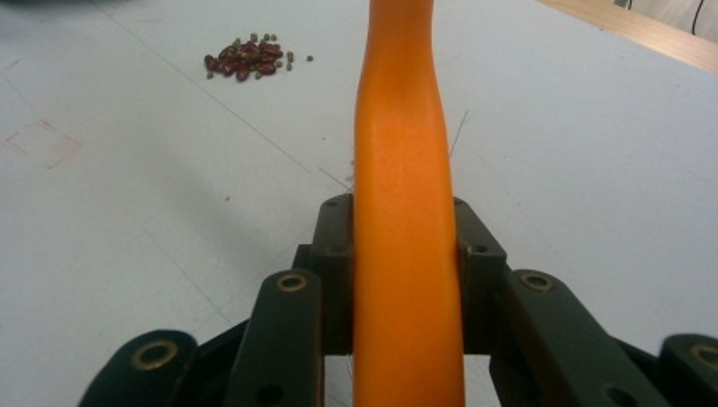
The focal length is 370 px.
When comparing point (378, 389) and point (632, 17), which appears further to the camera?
point (632, 17)

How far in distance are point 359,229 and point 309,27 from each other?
0.28m

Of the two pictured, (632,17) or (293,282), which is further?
(632,17)

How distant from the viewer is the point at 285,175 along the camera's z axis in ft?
0.76

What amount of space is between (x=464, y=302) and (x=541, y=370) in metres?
0.02

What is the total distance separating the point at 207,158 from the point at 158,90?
3.10 inches

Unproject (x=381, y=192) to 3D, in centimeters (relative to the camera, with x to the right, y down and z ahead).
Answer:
(0.5, -0.2, 8.5)

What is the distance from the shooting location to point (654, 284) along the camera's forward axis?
0.20 m

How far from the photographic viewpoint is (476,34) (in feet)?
1.06

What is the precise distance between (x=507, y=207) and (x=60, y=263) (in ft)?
0.83

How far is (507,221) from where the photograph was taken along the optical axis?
0.722 feet

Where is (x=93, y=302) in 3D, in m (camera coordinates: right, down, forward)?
(-0.133, 0.050, 0.184)

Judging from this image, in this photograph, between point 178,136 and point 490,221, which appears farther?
point 178,136

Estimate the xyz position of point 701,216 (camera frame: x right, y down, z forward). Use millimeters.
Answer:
(213, 8, 227)

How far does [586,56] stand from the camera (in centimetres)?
31.2

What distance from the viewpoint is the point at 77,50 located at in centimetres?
28.6

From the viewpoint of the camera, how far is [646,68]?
307mm

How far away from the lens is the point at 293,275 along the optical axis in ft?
0.24

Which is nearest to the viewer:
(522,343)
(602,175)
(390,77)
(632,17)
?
(522,343)

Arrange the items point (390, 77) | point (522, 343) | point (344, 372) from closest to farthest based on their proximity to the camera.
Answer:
point (522, 343), point (390, 77), point (344, 372)

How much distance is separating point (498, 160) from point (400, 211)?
0.611 ft

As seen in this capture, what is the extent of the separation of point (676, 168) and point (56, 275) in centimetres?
38.2

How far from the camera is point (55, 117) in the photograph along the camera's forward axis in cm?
24.8
